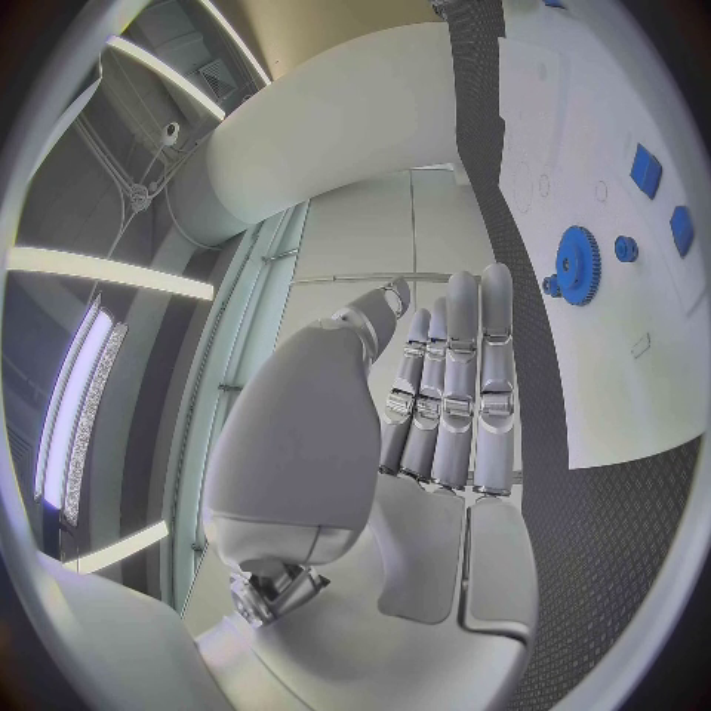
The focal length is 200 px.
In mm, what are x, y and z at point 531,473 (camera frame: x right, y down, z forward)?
(270, 145, 228)

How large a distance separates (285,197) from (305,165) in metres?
0.313

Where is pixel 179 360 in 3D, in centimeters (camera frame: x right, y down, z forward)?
(-163.7, 1.9, 142.6)

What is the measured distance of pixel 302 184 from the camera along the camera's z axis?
4.174ft

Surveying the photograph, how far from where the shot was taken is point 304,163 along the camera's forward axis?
1.128 m

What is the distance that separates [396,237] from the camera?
1.502m

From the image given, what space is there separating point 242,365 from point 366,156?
6.292 feet

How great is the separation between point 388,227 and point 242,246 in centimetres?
144.0

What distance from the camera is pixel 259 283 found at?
212.3 centimetres

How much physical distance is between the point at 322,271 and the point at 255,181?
0.790 m

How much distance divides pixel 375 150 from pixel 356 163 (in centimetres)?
15.7

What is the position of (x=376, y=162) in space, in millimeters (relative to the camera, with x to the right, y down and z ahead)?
(124, -1073, 1135)

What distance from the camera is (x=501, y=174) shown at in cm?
25.3

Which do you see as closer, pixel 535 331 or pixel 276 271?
pixel 535 331

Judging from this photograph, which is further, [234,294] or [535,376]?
[234,294]

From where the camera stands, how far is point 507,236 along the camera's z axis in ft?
0.968

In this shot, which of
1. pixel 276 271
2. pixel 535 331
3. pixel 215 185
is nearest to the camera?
pixel 535 331

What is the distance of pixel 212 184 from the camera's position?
43.08 inches

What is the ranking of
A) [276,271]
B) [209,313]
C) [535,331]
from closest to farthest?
[535,331]
[209,313]
[276,271]

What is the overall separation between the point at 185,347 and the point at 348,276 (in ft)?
5.145

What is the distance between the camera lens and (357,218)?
1.644 meters

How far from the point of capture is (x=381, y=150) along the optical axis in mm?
1058

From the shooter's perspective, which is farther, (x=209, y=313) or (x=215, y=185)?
(x=209, y=313)
